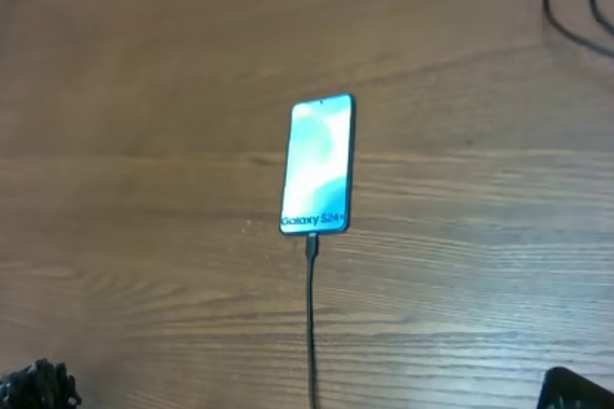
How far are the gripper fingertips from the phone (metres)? about 0.418 m
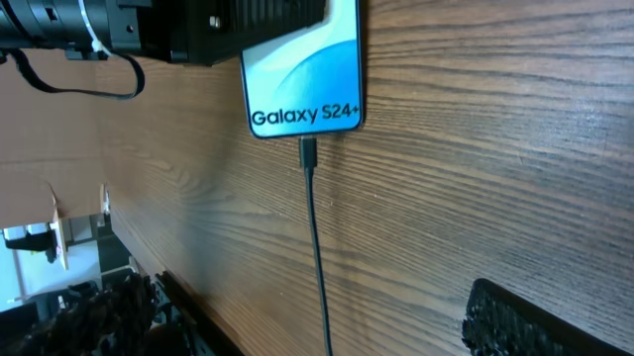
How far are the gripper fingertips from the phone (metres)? about 0.151 m
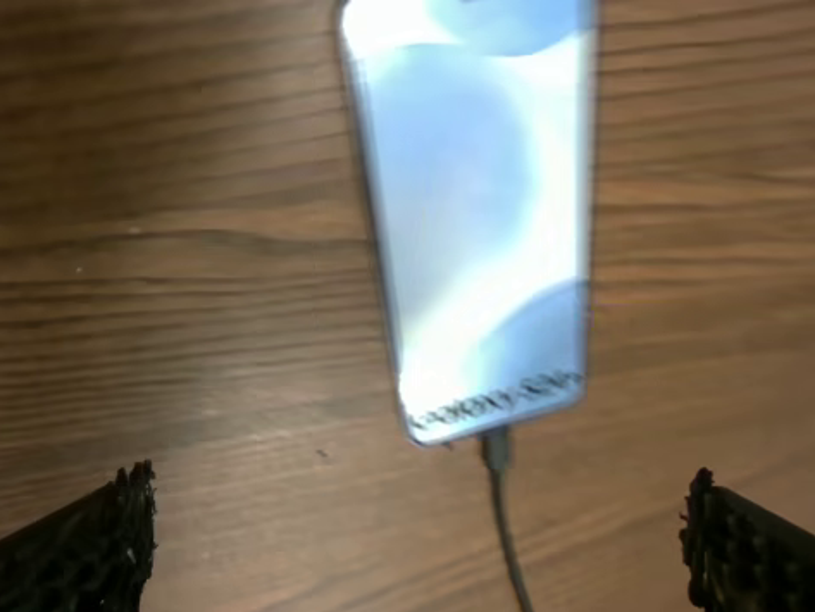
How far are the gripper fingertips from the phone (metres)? about 0.126 m
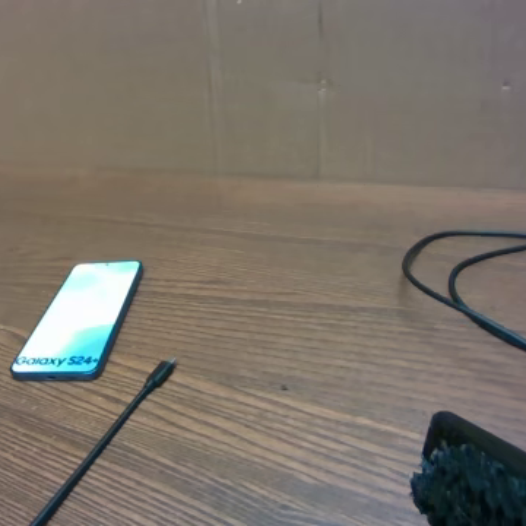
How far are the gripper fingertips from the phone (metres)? about 0.307 m
